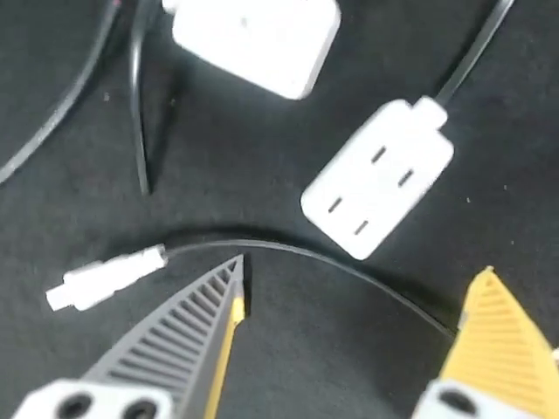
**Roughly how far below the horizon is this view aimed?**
Around 71 deg

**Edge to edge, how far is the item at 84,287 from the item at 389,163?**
Around 61 mm

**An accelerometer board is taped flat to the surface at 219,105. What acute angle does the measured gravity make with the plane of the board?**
Around 90 deg

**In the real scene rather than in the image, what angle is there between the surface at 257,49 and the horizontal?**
Around 3 deg

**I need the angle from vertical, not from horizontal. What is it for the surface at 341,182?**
Around 78 deg

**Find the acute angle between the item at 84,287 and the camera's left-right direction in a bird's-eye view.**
Around 26 deg

